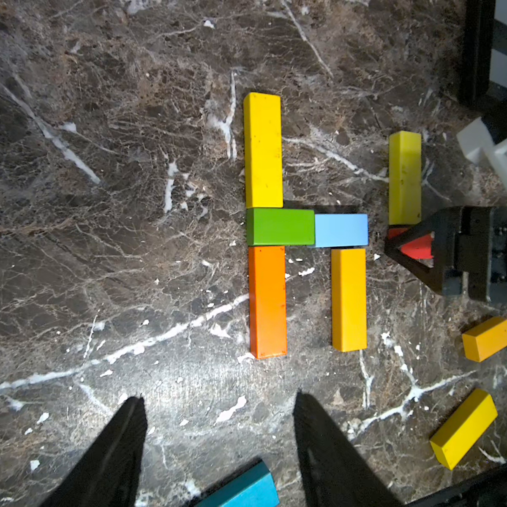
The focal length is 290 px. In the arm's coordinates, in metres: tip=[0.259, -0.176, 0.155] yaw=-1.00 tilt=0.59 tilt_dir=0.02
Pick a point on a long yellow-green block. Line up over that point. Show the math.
Long yellow-green block: pixel (404, 178)
Spot straight below the gripper: (158, 319)
Gap right in the picture ≈ 0.246 m
Gap up in the picture ≈ 0.120 m
Picture right, in the arm's axes = (cos(yaw), sin(yaw)) = (cos(-1.00), sin(-1.00)) = (0.540, -0.841)
Picture up, in the arm's axes = (-sin(yaw), cos(yaw)) = (0.841, 0.540)
Move = gap right × picture right + gap up × picture up = 0.246 × (0.540, -0.841) + 0.120 × (0.841, 0.540) = (0.234, -0.142) m
New position = tip + move = (0.259, -0.176) + (0.234, -0.142) = (0.493, -0.318) m
Length of the move = √(0.234² + (-0.142)²) = 0.274 m
Already lined up (within 0.02 m)? 0.274 ≥ 0.02, so no
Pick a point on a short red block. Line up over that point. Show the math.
Short red block: pixel (415, 249)
Spot straight below the gripper: (158, 319)
Gap right in the picture ≈ 0.239 m
Gap up in the picture ≈ 0.051 m
Picture right, in the arm's axes = (cos(yaw), sin(yaw)) = (cos(-1.00), sin(-1.00)) = (0.540, -0.841)
Picture up, in the arm's axes = (-sin(yaw), cos(yaw)) = (0.841, 0.540)
Move = gap right × picture right + gap up × picture up = 0.239 × (0.540, -0.841) + 0.051 × (0.841, 0.540) = (0.172, -0.173) m
New position = tip + move = (0.259, -0.176) + (0.172, -0.173) = (0.431, -0.349) m
Length of the move = √(0.172² + (-0.173)²) = 0.244 m
Already lined up (within 0.02 m)? 0.244 ≥ 0.02, so no
